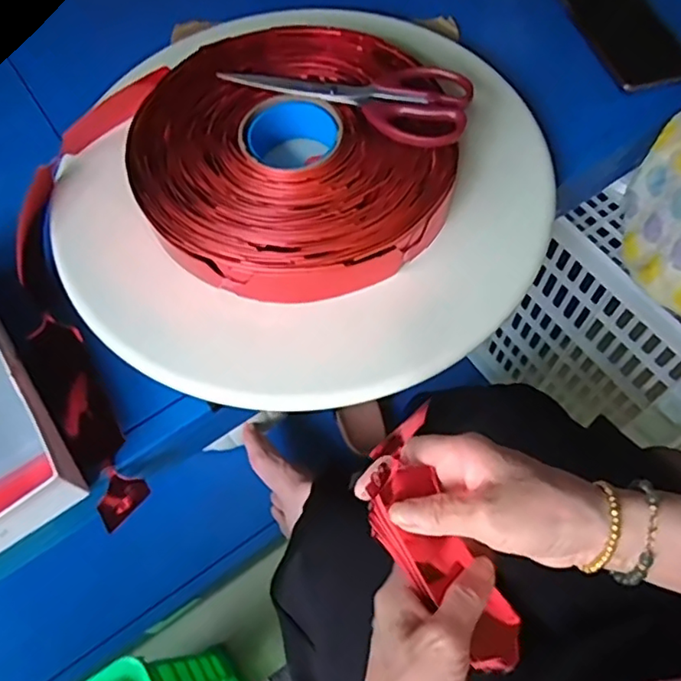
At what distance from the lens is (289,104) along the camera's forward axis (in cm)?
48.8

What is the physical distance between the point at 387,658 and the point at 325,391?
6.82 inches

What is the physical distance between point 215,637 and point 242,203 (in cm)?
70.1

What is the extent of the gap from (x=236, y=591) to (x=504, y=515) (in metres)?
0.700

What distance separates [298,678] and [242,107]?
1.551 feet

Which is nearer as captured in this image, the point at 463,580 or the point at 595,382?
the point at 463,580

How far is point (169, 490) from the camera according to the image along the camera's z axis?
91.2 centimetres

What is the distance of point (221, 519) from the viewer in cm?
91.0

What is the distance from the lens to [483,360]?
38.64 inches

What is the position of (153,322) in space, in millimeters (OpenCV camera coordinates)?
(-134, -13, 431)

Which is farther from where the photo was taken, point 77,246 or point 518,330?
point 518,330

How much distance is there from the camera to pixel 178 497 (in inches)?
35.91

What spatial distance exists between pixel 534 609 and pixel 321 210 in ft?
1.135

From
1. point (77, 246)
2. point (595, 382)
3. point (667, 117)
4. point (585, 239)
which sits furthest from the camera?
point (595, 382)

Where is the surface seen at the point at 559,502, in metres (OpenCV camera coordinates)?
(0.111, 0.082, 0.304)

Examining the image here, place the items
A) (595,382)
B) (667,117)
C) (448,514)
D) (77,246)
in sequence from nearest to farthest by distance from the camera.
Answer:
(448,514)
(77,246)
(667,117)
(595,382)

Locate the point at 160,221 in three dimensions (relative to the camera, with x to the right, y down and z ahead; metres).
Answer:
(-0.131, -0.087, 0.437)

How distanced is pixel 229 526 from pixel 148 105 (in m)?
0.631

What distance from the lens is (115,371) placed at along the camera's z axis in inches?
17.55

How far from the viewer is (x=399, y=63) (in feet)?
1.655

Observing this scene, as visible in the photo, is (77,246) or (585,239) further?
(585,239)

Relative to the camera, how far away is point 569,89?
588mm

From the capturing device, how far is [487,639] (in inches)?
13.31
